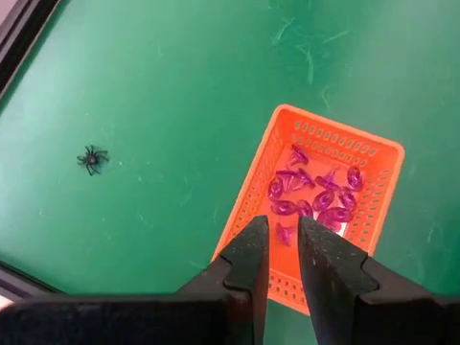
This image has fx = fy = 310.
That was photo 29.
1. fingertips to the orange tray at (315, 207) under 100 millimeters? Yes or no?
no
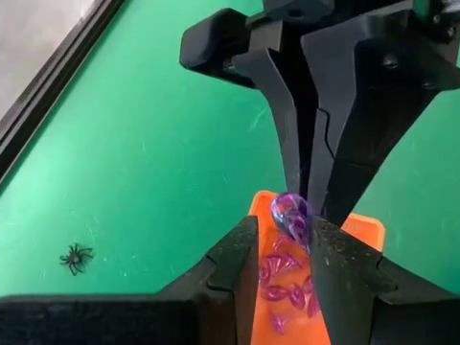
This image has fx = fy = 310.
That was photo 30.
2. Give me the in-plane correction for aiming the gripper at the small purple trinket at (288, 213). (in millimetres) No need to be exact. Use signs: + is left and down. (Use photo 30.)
(-3, -1)
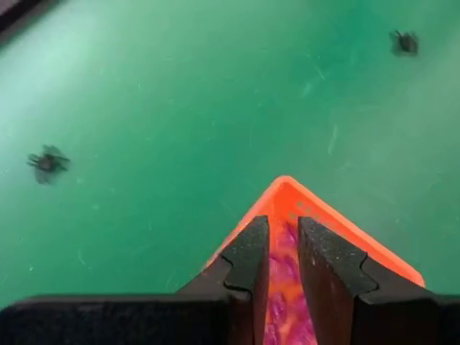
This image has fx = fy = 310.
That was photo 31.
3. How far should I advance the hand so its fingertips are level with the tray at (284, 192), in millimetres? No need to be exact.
100
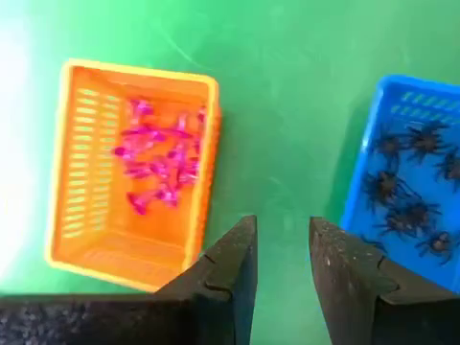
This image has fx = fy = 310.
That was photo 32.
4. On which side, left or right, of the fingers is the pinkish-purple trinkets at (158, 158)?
left
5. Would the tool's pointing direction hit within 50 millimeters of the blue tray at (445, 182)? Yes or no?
no
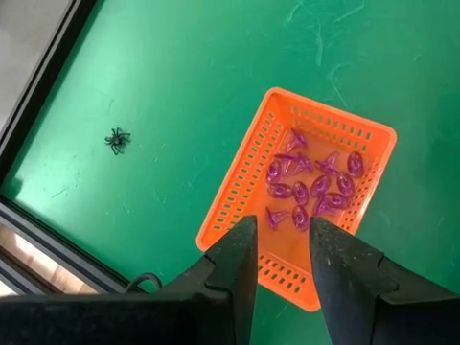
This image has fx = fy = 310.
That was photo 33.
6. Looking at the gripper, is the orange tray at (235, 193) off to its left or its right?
left
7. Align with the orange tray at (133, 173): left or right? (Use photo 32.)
left
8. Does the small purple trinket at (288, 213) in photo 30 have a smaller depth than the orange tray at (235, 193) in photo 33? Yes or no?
yes
